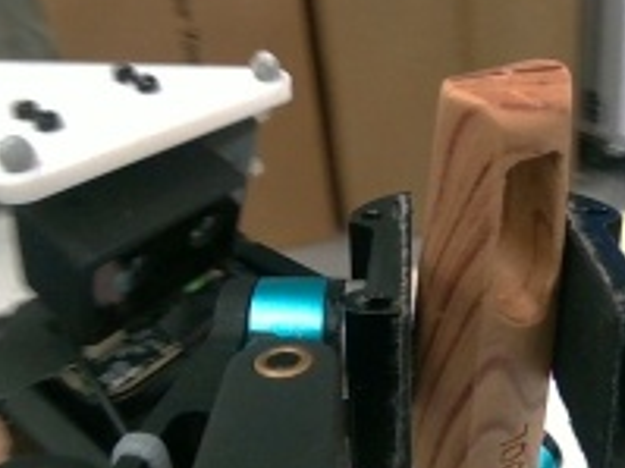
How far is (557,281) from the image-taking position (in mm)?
88

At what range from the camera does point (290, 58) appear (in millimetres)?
1757

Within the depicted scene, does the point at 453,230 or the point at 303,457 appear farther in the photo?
the point at 453,230

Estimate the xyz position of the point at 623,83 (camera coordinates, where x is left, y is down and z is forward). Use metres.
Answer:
(-0.919, -0.447, 1.906)

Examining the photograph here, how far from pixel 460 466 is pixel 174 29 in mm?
1715

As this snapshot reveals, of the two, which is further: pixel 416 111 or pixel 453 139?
pixel 416 111

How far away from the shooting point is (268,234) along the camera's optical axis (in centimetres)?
192.3

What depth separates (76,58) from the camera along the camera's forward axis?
1.680 m

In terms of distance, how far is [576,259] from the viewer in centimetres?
8.6

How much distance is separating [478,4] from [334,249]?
780 mm

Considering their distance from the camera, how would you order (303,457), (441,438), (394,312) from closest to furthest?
(303,457) → (394,312) → (441,438)

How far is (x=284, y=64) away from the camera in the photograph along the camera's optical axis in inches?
69.26

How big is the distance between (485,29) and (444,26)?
0.402ft

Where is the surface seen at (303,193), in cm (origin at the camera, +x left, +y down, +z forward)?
(1.9, -11.2, 189.5)

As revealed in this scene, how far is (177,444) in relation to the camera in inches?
2.96

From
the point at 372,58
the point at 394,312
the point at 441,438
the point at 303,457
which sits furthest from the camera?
the point at 372,58

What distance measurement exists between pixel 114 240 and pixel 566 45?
195.6 cm

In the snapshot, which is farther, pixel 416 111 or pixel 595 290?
pixel 416 111

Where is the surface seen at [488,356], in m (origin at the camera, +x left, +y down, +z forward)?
(-0.024, 0.016, 0.089)

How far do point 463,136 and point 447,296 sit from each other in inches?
0.85

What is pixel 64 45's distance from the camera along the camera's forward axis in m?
1.665

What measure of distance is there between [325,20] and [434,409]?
5.516 ft

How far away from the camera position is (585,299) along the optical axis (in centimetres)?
8.2
